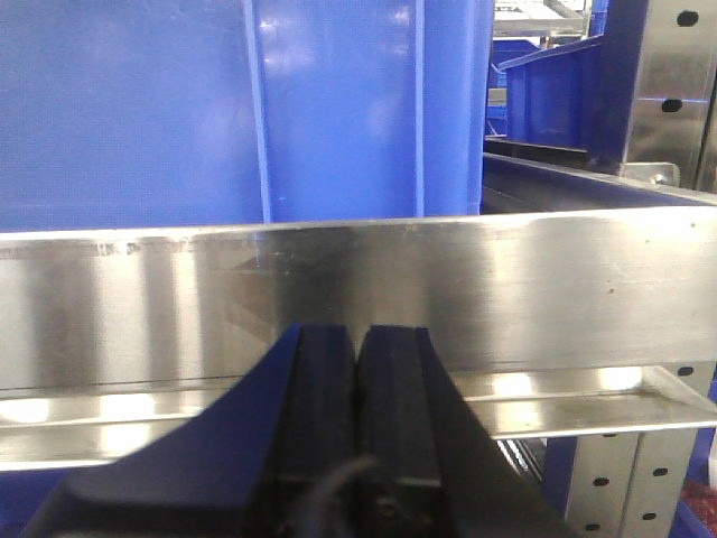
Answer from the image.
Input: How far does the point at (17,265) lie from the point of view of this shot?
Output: 186 millimeters.
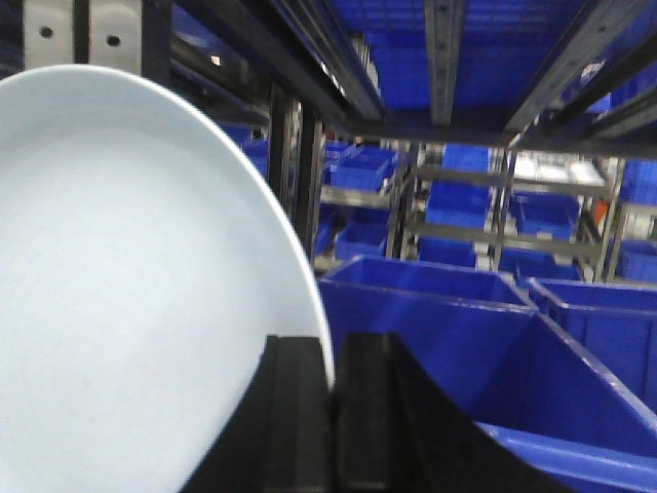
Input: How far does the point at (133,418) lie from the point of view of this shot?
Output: 156 millimeters.
